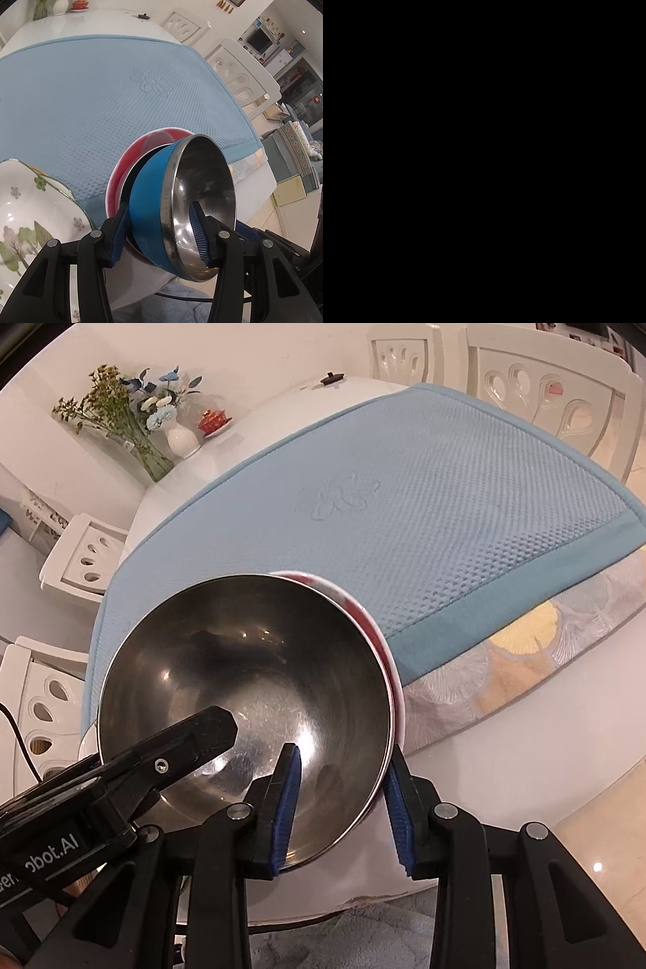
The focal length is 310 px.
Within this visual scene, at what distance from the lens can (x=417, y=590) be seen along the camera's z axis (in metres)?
0.204

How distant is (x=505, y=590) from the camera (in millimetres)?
176

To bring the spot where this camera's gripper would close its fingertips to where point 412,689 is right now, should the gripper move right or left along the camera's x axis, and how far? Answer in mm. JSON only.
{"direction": "right", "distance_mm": 48}

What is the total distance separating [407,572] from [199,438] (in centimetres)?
96.0

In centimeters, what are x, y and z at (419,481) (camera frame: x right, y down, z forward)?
(9.3, -16.7, 26.2)

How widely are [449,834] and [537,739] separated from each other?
0.123 metres

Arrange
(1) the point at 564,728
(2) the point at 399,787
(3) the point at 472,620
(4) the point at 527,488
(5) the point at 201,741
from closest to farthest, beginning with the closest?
(2) the point at 399,787 → (5) the point at 201,741 → (1) the point at 564,728 → (3) the point at 472,620 → (4) the point at 527,488

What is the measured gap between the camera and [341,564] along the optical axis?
25.1 cm

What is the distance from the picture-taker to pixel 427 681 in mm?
176

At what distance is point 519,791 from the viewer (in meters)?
0.130

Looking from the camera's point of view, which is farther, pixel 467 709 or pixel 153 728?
pixel 467 709

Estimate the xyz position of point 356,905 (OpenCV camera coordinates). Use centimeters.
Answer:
(1.9, 15.4, 13.3)

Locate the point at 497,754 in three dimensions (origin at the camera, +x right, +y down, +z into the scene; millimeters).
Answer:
(100, 61, 145)

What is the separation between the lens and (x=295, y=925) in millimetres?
141

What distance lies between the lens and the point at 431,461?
27.2cm

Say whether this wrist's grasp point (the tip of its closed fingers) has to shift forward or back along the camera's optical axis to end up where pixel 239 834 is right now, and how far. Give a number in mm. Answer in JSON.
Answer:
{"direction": "back", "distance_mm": 62}

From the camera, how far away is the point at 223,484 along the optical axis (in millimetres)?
467

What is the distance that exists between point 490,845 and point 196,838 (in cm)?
7.8

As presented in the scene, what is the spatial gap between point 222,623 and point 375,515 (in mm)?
185

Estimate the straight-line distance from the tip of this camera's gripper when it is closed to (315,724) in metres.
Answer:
0.024

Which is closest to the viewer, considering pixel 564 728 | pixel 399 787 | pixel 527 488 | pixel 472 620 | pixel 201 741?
pixel 399 787

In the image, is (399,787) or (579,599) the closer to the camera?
(399,787)

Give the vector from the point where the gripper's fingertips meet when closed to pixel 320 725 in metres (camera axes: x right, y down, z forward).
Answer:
(-0.008, -0.008, 0.018)

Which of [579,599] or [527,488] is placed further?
[527,488]

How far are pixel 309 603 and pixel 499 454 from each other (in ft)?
0.982

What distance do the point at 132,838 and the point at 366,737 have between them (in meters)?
0.095

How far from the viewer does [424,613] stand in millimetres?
195
